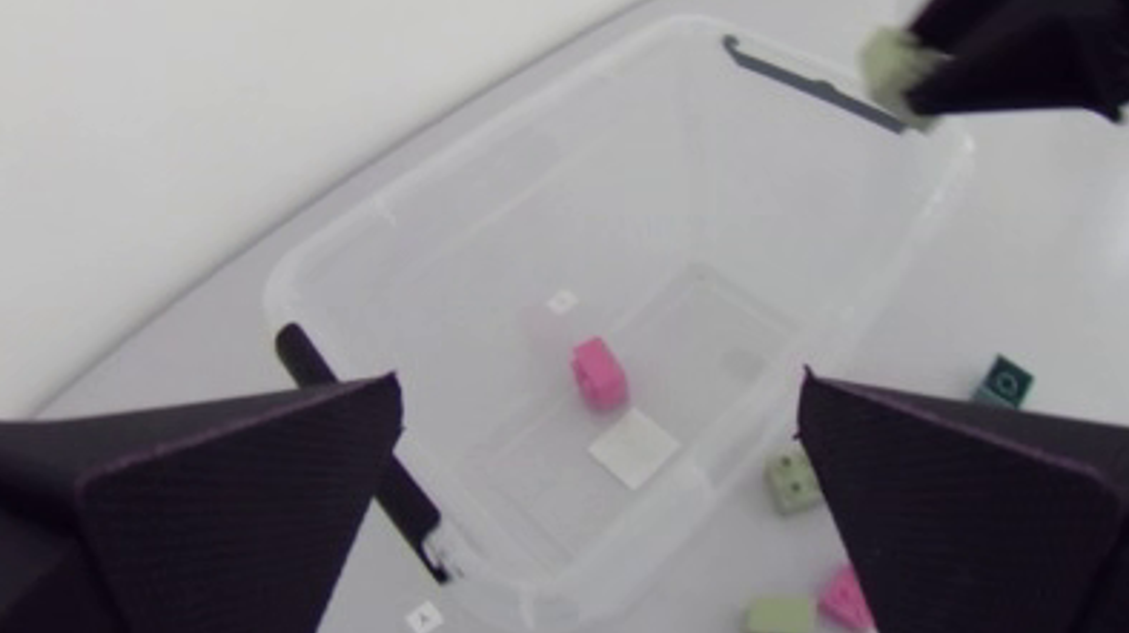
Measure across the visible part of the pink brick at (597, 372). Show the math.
Actual size ≈ 4.3 cm
Edges: (583, 343), (615, 407)
Size in pixels = √((615 − 583)² + (407 − 343)²) = 72 px
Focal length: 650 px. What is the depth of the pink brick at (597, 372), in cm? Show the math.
Depth = focal length × actual size ÷ size in pixels = 650 × 4.3 ÷ 72 = 38.8 cm
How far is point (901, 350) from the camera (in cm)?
38.6
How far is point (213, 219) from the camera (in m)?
0.505
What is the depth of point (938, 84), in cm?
19.4
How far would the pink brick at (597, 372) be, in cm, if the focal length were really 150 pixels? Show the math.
Depth = focal length × actual size ÷ size in pixels = 150 × 4.3 ÷ 72 = 9.0 cm
